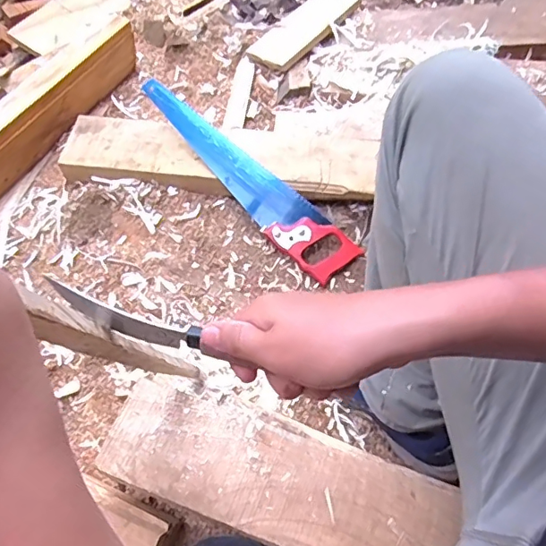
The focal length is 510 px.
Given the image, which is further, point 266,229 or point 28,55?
point 28,55

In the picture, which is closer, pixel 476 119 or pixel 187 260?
pixel 476 119

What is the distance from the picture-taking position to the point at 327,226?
841 mm

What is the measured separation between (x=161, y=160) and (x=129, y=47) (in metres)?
0.33

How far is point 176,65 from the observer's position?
1101 mm

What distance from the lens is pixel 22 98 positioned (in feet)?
2.91

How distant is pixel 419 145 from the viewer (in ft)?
1.41

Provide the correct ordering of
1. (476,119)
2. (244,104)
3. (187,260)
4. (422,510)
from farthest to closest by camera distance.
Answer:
(244,104) → (187,260) → (422,510) → (476,119)

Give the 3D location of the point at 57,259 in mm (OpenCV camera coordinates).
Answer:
(-354, -23, 845)

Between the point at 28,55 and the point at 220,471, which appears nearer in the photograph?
the point at 220,471

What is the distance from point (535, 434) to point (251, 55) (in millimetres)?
929

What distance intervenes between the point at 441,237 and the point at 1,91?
104.2 centimetres

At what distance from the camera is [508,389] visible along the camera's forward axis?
433mm

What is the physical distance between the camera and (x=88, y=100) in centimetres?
100.1

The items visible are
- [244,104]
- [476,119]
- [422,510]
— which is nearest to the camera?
[476,119]

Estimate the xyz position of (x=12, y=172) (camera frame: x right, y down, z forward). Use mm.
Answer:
(-462, -178, 911)

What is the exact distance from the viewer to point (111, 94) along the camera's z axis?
3.403 feet

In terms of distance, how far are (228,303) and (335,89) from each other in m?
0.49

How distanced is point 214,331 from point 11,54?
3.775 ft

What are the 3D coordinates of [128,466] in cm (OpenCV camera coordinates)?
(-16.2, 21.8, 57.8)

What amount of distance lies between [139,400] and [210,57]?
786mm

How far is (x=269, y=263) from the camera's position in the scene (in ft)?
2.81

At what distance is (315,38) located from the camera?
3.505 ft
